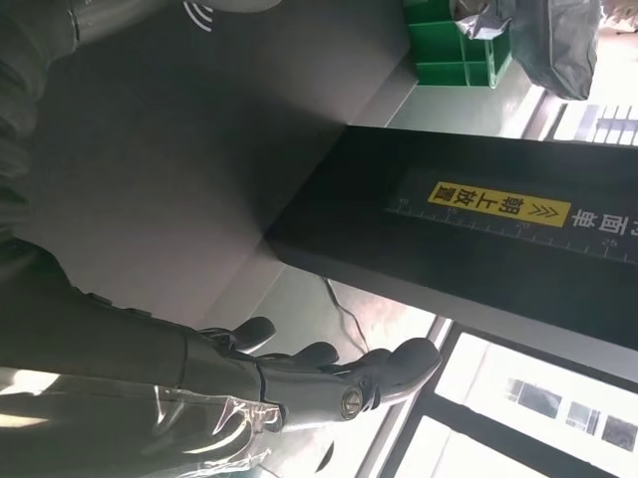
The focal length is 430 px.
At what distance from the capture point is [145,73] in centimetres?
24.9

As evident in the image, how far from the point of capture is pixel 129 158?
0.253 meters

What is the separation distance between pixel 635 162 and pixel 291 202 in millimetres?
244

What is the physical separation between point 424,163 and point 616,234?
140 millimetres

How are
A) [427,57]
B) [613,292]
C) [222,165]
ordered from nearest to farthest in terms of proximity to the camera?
[613,292] → [222,165] → [427,57]

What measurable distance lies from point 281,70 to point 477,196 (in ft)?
0.571

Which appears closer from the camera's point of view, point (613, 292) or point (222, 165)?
point (613, 292)

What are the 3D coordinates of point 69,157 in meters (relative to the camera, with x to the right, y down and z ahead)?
(-0.132, -0.043, 0.227)

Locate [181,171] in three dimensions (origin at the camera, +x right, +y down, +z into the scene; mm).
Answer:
(-90, -44, 282)

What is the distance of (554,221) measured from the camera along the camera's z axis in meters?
0.258

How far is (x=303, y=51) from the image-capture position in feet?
1.129

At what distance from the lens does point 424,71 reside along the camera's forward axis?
0.487m

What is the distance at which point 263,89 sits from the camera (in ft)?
1.053

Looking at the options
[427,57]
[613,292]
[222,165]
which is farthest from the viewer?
[427,57]

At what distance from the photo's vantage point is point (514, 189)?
0.934 ft

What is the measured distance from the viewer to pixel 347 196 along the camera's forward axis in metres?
0.343

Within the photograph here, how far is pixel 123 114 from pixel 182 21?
2.72 inches

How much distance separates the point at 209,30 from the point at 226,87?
0.036m

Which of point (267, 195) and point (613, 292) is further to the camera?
point (267, 195)

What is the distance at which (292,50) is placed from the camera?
13.18 inches

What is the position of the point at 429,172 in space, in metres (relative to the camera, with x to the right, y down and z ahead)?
(0.084, -0.050, 0.325)

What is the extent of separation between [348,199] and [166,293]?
15.2cm
